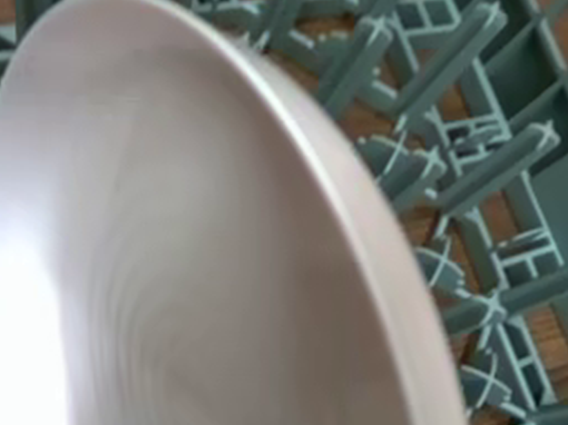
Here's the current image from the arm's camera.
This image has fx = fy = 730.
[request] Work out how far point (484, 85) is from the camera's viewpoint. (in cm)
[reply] 35.8cm or so.
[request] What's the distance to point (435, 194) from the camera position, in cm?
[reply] Depth: 32.9cm.
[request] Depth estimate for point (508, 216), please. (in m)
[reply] About 0.351m.
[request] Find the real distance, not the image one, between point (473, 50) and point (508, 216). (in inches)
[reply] I get 3.9in.
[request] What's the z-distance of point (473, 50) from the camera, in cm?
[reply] That's 29.0cm.
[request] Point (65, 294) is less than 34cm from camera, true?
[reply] Yes
